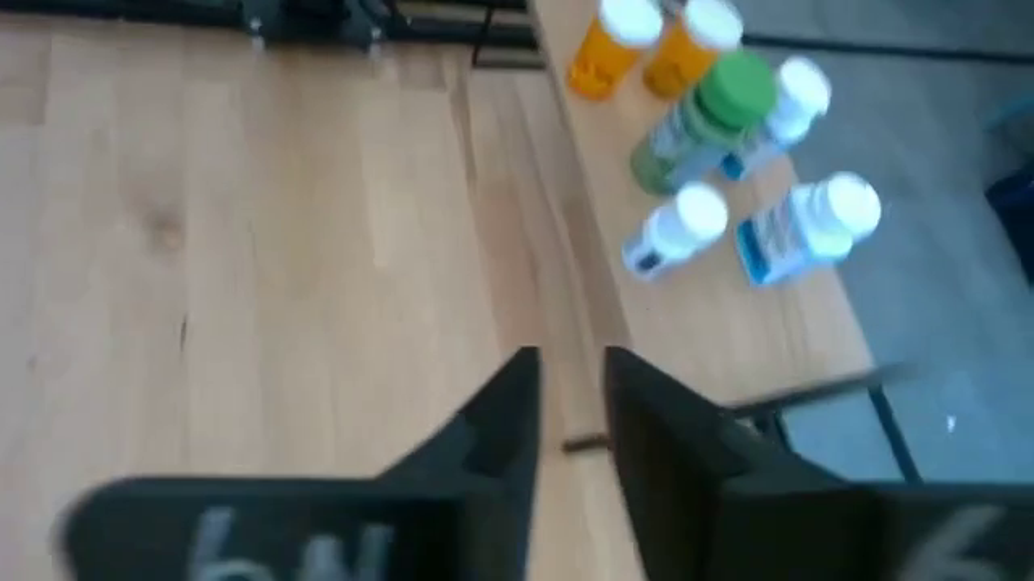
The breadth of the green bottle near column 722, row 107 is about 4.3 centimeters.
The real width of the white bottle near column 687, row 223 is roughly 3.4 centimeters.
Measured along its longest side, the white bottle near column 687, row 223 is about 7.1 centimeters.
